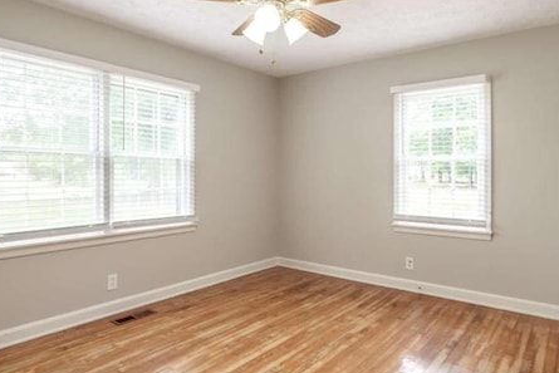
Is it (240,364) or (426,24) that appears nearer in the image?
(240,364)

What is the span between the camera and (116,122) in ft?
11.8

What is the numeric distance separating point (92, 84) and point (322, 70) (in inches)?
105

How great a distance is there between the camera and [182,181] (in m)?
4.18

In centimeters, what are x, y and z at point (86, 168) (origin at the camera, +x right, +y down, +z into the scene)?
(-167, -15, 340)

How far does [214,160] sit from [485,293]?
10.6ft

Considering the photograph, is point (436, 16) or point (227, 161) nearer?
point (436, 16)

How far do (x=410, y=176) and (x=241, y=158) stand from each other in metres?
2.06

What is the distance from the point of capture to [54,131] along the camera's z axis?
10.5 feet

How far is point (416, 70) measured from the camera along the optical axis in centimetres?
403

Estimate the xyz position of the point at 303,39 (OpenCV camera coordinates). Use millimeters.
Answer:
(249, -1481, 3787)

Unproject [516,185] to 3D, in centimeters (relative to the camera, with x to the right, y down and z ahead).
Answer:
(225, -1, 341)

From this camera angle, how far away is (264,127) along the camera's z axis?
511cm

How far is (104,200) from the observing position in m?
3.54

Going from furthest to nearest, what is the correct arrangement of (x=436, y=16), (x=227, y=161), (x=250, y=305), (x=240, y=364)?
(x=227, y=161) → (x=250, y=305) → (x=436, y=16) → (x=240, y=364)

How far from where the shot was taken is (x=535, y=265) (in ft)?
10.9

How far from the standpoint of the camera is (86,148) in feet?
11.1

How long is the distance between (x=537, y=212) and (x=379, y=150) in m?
1.71

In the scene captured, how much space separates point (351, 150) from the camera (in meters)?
4.60

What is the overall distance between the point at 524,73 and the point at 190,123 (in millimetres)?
3375

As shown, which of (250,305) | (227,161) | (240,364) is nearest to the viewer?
(240,364)

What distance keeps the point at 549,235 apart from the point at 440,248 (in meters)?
0.99

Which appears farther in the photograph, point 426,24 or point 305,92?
point 305,92
